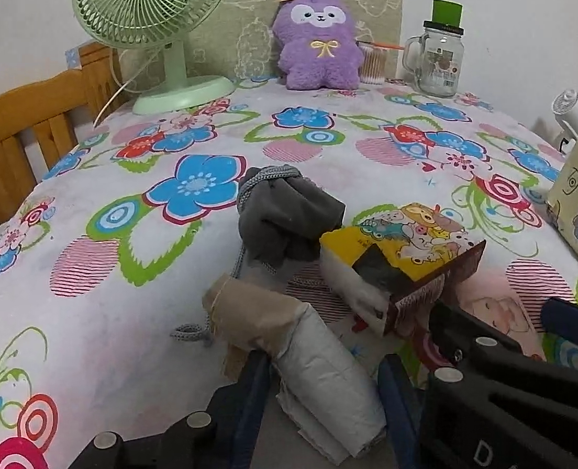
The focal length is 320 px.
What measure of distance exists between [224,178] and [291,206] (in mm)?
110

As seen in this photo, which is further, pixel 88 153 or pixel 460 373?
pixel 88 153

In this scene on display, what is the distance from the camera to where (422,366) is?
122 mm

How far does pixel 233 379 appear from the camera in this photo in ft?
0.40

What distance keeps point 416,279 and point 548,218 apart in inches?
7.47

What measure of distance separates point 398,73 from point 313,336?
2.141ft

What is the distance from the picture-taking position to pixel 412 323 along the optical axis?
0.14 m

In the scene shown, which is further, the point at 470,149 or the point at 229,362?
the point at 470,149

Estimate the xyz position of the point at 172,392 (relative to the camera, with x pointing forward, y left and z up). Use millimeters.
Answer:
(118, 51, -64)

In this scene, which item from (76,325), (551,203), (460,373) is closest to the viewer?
(460,373)

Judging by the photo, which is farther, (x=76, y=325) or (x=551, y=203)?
(x=551, y=203)

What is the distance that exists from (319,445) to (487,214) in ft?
0.67

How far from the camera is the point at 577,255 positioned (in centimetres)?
17.3

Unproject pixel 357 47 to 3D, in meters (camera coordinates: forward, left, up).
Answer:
(0.485, -0.109, 0.331)

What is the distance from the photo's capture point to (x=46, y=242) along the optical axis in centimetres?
20.5

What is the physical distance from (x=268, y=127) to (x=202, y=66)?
35.2 centimetres

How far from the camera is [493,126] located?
0.39 meters

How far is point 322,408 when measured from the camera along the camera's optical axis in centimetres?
10.0

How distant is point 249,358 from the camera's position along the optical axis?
10.9cm

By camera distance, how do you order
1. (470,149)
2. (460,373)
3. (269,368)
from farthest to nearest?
(470,149)
(269,368)
(460,373)

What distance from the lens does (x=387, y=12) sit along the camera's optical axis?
52.3 cm

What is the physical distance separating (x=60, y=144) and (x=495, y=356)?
79.4 centimetres

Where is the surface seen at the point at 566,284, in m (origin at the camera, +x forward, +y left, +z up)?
(0.151, -0.181, -0.026)
